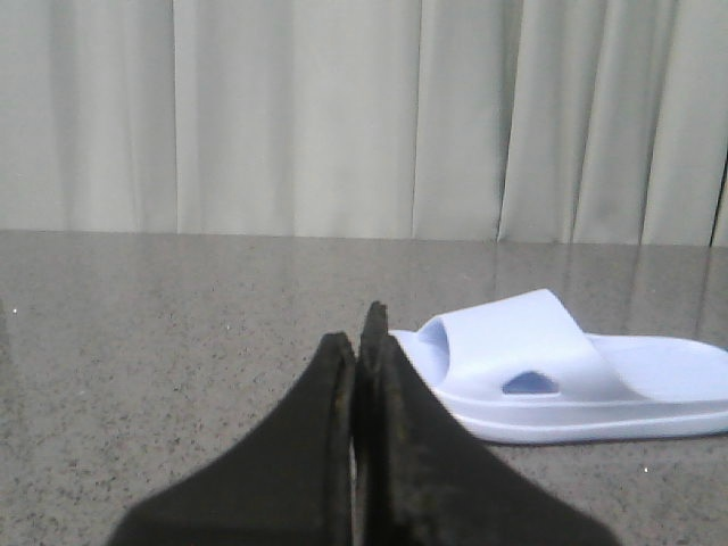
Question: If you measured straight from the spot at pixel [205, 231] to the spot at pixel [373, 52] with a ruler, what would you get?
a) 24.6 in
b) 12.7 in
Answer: b

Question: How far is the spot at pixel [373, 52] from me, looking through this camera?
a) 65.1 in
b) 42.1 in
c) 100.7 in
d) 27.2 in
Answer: d

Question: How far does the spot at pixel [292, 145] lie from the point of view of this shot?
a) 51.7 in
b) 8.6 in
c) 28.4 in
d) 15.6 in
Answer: c

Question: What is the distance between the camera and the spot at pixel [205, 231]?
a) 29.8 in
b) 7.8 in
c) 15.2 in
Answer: a

